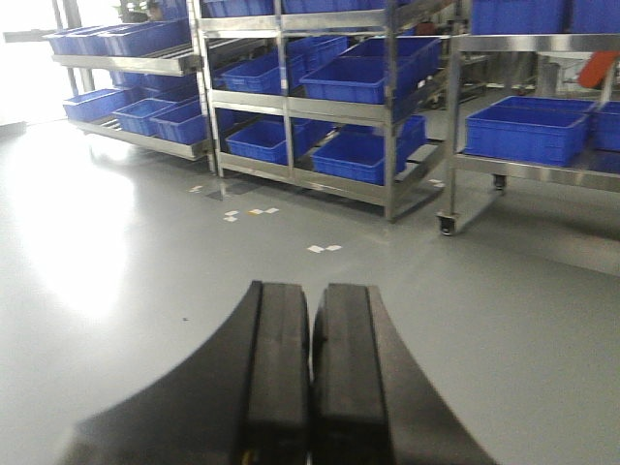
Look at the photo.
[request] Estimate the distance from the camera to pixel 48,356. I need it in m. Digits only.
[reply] 1.54
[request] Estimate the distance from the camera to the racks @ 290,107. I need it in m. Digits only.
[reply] 2.51
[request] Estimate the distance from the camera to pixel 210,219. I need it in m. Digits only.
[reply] 2.47
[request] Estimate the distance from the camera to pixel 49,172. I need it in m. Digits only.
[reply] 3.30
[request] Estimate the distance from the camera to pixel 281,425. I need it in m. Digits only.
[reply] 0.07
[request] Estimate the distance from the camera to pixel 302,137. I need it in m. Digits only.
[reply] 2.75
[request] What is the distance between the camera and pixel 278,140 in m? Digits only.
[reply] 3.02
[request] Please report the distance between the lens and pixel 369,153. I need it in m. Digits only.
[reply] 2.65
